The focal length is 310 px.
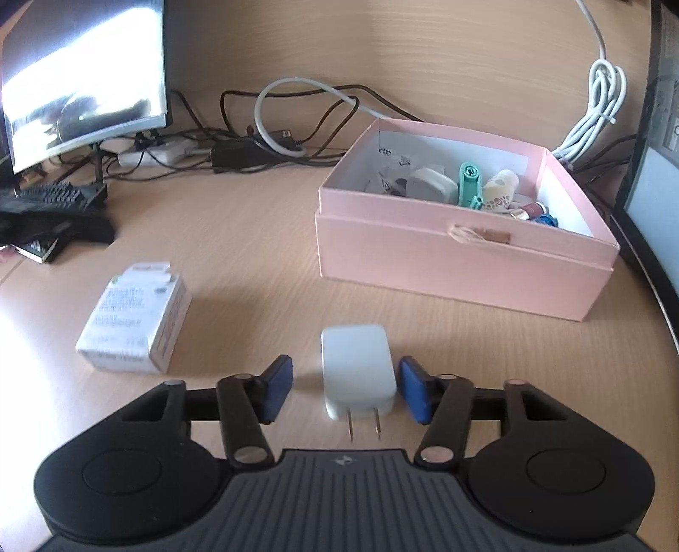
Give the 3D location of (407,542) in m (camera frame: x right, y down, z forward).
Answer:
(0.010, 0.038, 0.036)

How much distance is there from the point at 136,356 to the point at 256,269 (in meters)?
0.114

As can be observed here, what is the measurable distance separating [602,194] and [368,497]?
17.64 inches

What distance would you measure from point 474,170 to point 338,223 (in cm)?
14.7

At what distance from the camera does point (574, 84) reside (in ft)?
0.786

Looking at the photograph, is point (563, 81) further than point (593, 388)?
Yes

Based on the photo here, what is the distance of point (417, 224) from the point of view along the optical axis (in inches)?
6.99

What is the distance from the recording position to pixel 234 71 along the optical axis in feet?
1.222

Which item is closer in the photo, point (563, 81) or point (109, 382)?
point (109, 382)

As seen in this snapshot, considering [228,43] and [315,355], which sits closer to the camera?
[315,355]

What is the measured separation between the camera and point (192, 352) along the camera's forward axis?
182 mm

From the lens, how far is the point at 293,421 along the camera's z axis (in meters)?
0.151

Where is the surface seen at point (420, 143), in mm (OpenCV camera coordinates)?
(85, -160, 315)

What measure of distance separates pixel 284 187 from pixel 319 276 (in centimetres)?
15.8

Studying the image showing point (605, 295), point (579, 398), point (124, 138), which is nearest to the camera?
point (579, 398)

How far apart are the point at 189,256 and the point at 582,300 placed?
0.313 meters

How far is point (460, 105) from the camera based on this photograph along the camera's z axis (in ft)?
1.059

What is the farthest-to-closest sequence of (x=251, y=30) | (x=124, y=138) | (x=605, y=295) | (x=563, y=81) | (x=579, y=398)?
(x=124, y=138)
(x=251, y=30)
(x=563, y=81)
(x=605, y=295)
(x=579, y=398)

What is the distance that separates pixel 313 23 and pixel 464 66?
19.8cm

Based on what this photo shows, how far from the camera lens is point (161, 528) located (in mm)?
33

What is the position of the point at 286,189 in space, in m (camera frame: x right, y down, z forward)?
(-0.062, -0.110, 0.332)

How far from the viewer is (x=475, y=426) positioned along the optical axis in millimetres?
133

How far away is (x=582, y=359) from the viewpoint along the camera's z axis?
16.4 centimetres
